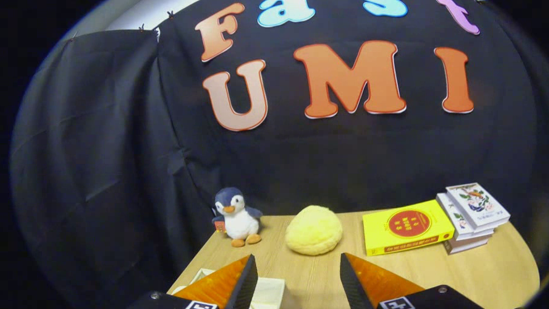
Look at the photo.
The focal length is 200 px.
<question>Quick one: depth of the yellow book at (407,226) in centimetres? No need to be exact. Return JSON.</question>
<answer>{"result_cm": 43}</answer>
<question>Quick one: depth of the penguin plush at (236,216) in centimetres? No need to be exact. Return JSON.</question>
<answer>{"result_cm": 60}</answer>
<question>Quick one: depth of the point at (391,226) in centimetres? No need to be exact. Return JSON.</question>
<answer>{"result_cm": 46}</answer>
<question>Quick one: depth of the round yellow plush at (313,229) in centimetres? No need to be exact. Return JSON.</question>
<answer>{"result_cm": 47}</answer>
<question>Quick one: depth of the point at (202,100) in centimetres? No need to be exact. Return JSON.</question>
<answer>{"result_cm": 83}</answer>
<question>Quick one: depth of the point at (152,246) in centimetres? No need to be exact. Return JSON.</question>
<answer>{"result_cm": 76}</answer>
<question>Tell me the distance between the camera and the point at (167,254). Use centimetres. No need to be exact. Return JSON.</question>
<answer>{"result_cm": 83}</answer>
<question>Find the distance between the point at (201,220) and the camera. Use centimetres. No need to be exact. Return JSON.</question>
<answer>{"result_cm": 102}</answer>
